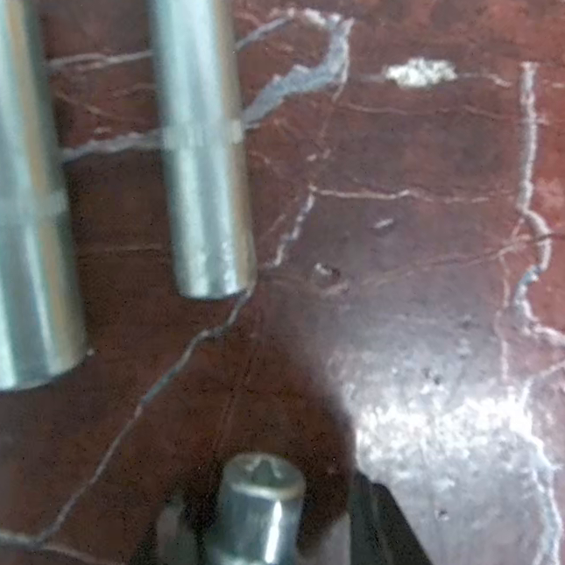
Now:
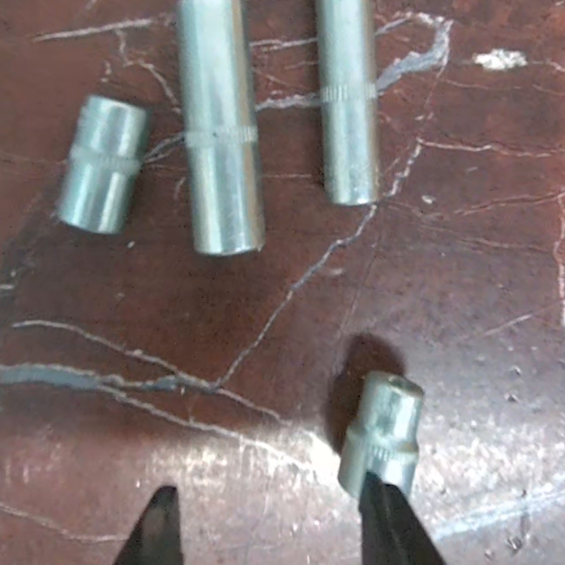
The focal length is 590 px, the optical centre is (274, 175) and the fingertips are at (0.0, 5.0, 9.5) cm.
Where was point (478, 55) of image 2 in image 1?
[390, 67]
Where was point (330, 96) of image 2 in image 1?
[173, 142]
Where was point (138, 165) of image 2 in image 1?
out of view
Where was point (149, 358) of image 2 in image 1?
out of view
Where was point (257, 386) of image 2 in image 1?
[100, 535]
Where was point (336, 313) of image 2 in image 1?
[206, 428]
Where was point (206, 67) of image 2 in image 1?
out of view
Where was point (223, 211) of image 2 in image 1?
[14, 325]
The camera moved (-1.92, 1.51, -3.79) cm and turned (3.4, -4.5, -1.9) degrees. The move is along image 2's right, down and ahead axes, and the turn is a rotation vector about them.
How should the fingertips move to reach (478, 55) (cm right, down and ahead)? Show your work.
Same point in image 1: (390, 67)
Lens distortion: small
Without the rotation = (390, 67) rotated by (-3.4, 4.5, 1.9) degrees = (441, 106)
Parallax in y = 106 - 55 = 51 px
Pixels from centre = 106 - 175 = -69 px
Depth = (focal length * move down - pixels from centre * move ahead) / parallax = (590 * 1.51 - (-69) * (-3.79)) / 51 = (890.9 - 261.51) / 51 = 629.39 / 51 = 12.3 cm
Right of the camera: about 4.3 cm
Down from the camera: about -2.3 cm
From the fingertips = (right, down, depth) - fingertips = (4.3, -2.3, 12.3) - (0.0, 5.0, 9.5) = (4.3, -7.3, 2.8) cm
Between the fingers? no
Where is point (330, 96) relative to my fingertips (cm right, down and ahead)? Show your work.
Same point in image 1: (173, 142)
Lens distortion: small
Without the rotation = (173, 142) rotated by (-3.4, 4.5, 1.9) degrees = (221, 175)
Parallax in x = 221 - 330 = -109 px
Pixels from centre = 221 - 274 = -53 px
Depth = (focal length * move right - pixels from centre * move ahead) / parallax = (590 * (-1.92) - (-53) * (-3.79)) / (-109) = (-1132.8 - 200.87) / (-109) = -1333.67 / (-109) = 12.2 cm
Right of the camera = (x - centre x) * depth / focal length = (330 - 274) * 12.2 / 590 = 1.2 cm
Down from the camera = (y - centre y) * depth / focal length = (96 - 175) * 12.2 / 590 = -1.6 cm
From the fingertips = (right, down, depth) - fingertips = (1.2, -1.6, 12.2) - (0.0, 5.0, 9.5) = (1.2, -6.6, 2.7) cm
Between the fingers? no
